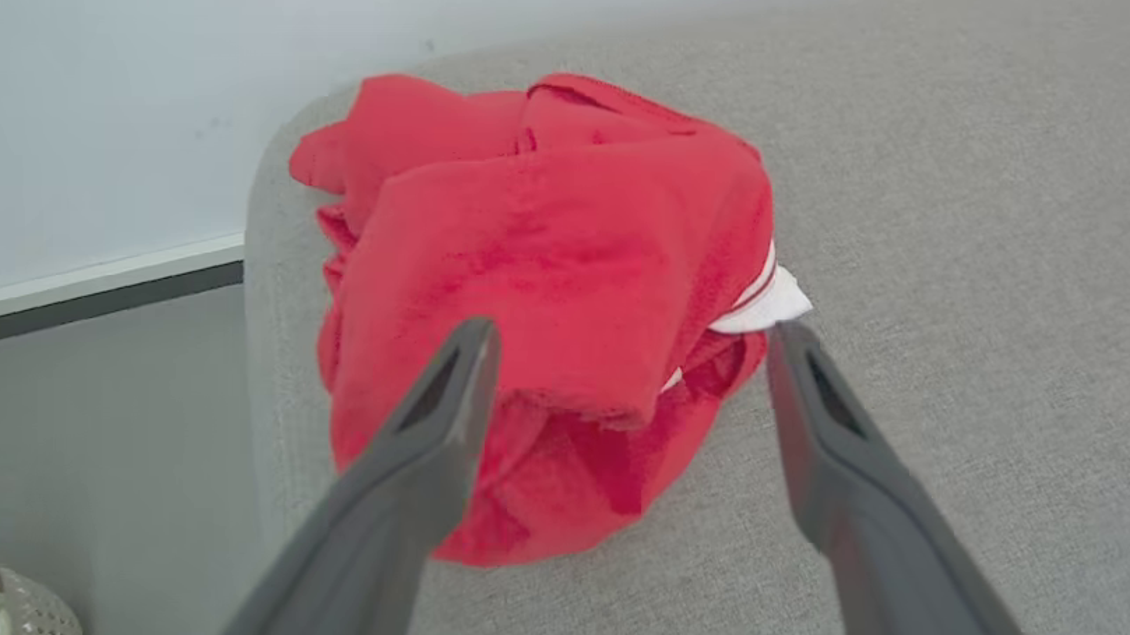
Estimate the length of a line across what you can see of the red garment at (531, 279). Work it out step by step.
Physical size ≈ 17.8 cm
Endpoints: (530, 90), (534, 559)
Apparent size = √((534 - 530)² + (559 - 90)²) = 469 px
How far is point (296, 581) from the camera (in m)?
0.065
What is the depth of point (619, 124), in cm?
26.0
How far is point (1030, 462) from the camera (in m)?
0.282
